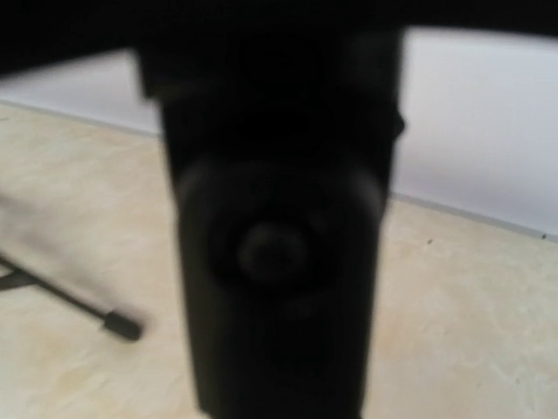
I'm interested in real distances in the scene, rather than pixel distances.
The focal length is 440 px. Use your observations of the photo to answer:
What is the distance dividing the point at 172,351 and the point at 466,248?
0.758ft

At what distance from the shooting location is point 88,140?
366 millimetres

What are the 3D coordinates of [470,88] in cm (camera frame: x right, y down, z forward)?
(14.9, -9.2, 31.5)

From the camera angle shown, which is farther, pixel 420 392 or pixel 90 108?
pixel 90 108

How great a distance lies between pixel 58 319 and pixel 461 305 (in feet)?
0.834

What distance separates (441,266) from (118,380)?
22.8 cm

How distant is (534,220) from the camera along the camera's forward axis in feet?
1.199

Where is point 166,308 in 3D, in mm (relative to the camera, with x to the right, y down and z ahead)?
(-63, 58, 253)

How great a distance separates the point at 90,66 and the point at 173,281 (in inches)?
9.28

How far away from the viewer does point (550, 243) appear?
0.349m

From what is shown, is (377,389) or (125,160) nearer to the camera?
(377,389)

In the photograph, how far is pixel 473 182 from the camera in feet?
1.186

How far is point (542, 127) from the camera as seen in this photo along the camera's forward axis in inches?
12.49

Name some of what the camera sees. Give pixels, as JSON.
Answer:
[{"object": "blurred black post", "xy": [279, 253]}]

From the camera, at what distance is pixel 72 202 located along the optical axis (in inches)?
12.11

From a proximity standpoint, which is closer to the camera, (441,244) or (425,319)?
(425,319)

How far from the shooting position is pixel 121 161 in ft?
1.147

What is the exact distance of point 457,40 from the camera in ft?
0.975
